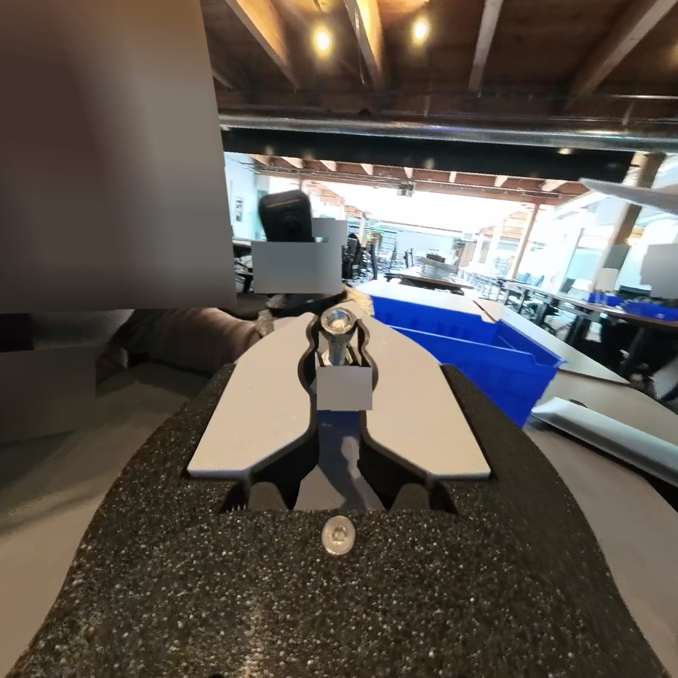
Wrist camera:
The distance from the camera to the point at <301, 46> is 3.8 metres.
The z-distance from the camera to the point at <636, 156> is 4.1 metres.
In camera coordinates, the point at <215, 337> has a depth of 0.3 metres.
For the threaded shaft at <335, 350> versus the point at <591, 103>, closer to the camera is the threaded shaft at <335, 350>.
